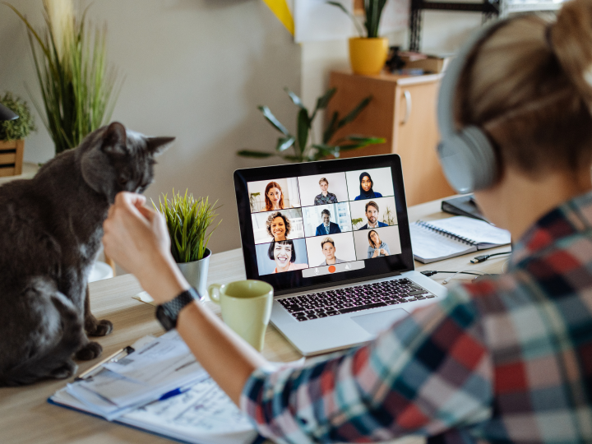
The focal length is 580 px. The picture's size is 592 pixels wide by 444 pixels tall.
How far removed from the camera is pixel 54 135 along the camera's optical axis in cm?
215

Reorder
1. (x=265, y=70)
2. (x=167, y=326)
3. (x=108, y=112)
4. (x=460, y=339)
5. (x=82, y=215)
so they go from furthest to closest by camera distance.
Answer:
(x=265, y=70) → (x=108, y=112) → (x=82, y=215) → (x=167, y=326) → (x=460, y=339)

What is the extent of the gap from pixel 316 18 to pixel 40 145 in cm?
154

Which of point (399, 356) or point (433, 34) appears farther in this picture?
point (433, 34)

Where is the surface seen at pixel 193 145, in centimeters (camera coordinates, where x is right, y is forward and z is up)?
(-51, 287, 38)

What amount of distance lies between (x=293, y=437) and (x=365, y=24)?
2.70 m

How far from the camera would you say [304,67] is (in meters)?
3.12

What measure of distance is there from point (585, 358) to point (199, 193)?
2.57m

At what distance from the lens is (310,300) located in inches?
47.4

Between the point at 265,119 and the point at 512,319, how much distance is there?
2.67 meters

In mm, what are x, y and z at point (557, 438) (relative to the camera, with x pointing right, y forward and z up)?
(252, 563, -210)

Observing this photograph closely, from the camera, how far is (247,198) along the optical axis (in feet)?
3.98

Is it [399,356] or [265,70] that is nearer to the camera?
[399,356]

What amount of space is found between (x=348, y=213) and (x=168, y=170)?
1.72 m

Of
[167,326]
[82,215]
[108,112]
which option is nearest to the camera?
[167,326]

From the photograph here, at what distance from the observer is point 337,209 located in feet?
4.17

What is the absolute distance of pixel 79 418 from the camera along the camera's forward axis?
852 millimetres

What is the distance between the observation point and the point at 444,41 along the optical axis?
140 inches

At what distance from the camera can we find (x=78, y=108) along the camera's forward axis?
210 cm

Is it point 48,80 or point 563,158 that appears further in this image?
point 48,80

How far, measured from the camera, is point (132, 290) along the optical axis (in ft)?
4.22

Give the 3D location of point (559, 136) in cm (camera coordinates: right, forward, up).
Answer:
(27, 60, 9)

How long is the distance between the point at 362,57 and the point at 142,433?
2556mm
